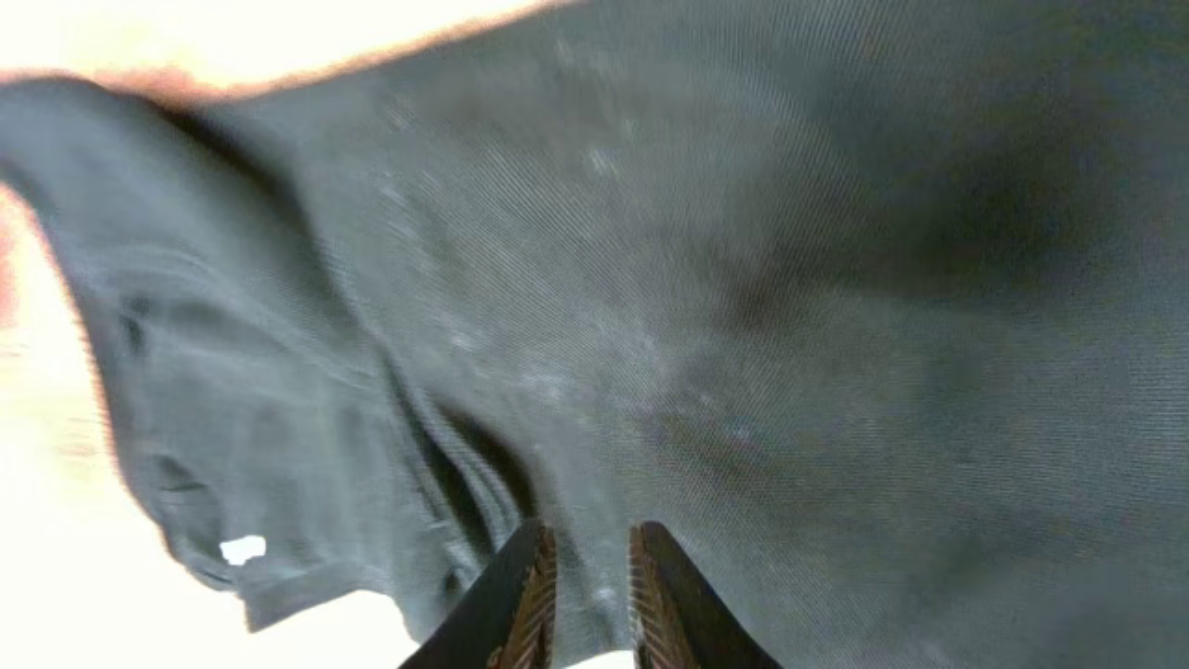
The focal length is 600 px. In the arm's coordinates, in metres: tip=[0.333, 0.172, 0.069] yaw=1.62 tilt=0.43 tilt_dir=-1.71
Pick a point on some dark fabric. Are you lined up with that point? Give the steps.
Dark fabric: at (712, 266)
Where the gripper would land: (705, 378)
Error right in the picture: about -0.002 m
Error up in the picture: about 0.029 m
Picture right, in the arm's axes = (cos(yaw), sin(yaw)) = (cos(1.62), sin(1.62)) = (-0.049, 0.999)
Picture up, in the arm's axes = (-sin(yaw), cos(yaw)) = (-0.999, -0.049)
Move = error right * picture right + error up * picture up = -0.002 * (-0.049, 0.999) + 0.029 * (-0.999, -0.049) = (-0.029, -0.003) m
Target = tip + move = (0.333, 0.172) + (-0.029, -0.003) = (0.304, 0.169) m
Distance to move = sqrt((-0.029)^2 + (-0.003)^2) = 0.029 m
Lined up (within 0.02 m)? 0.029 >= 0.02, so no
